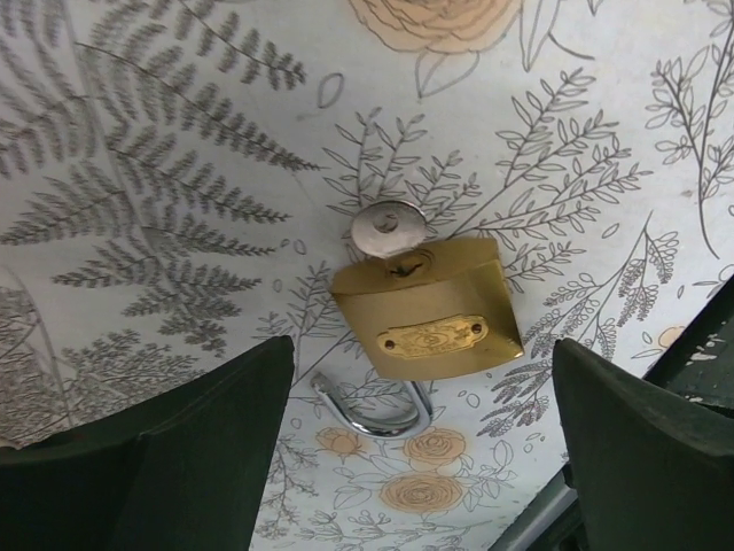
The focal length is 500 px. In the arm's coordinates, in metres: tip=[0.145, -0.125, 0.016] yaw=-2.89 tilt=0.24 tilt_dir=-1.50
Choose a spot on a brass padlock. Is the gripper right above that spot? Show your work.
Brass padlock: at (428, 327)
Going straight down, the gripper lands at: (423, 342)
Gap right in the image ≈ 0.001 m
Gap up in the image ≈ 0.011 m
Image right, in the arm's axes = (cos(yaw), sin(yaw)) = (cos(-2.89), sin(-2.89)) = (-0.969, -0.249)
Image up, in the arm's axes = (-sin(yaw), cos(yaw)) = (0.249, -0.969)
Move = gap right × image right + gap up × image up = 0.001 × (-0.969, -0.249) + 0.011 × (0.249, -0.969) = (0.002, -0.011) m
Target = tip + move = (0.145, -0.125) + (0.002, -0.011) = (0.147, -0.136) m
Length of the move = √(0.002² + (-0.011)²) = 0.011 m
Lined up (within 0.02 m)? 0.011 < 0.02, so yes
